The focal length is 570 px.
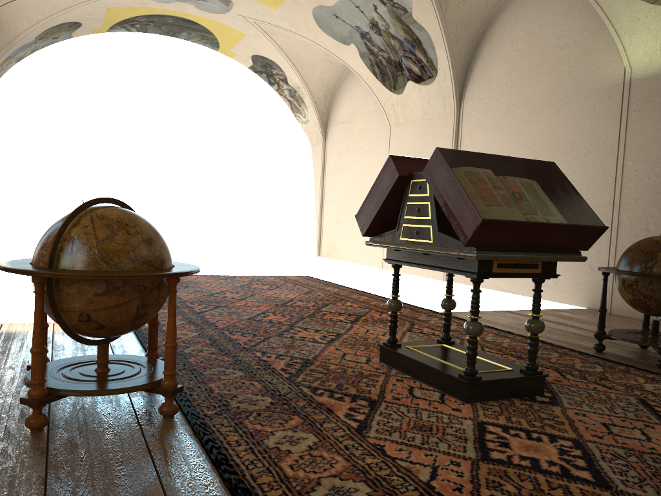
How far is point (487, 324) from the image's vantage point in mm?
8200

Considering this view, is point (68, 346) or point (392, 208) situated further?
point (68, 346)

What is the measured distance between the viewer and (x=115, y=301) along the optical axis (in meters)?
3.59

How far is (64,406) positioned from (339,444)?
194 centimetres

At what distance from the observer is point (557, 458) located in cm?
340

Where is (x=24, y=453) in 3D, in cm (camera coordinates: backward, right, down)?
(-315, -169, 107)

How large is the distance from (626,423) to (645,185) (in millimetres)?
6653

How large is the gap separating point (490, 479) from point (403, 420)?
94 centimetres

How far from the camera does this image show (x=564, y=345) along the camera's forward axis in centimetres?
698

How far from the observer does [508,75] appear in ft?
41.3

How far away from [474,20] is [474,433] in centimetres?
1162

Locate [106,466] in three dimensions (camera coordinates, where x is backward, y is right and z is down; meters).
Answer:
(-3.04, -1.19, 1.10)

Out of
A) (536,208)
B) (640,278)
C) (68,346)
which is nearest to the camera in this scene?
(536,208)

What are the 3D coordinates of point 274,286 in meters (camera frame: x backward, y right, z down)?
(-11.20, -1.09, 0.53)

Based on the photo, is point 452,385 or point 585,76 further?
point 585,76

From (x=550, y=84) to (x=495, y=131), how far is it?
1718mm

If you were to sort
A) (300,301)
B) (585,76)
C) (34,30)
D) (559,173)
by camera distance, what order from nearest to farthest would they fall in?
(559,173) < (300,301) < (585,76) < (34,30)

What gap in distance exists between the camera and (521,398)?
4.58m

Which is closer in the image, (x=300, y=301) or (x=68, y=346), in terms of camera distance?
(x=68, y=346)

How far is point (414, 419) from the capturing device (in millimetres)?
3945

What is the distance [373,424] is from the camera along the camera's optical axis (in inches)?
150

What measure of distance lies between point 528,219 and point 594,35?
8221mm

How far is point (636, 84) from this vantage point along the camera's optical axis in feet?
31.7
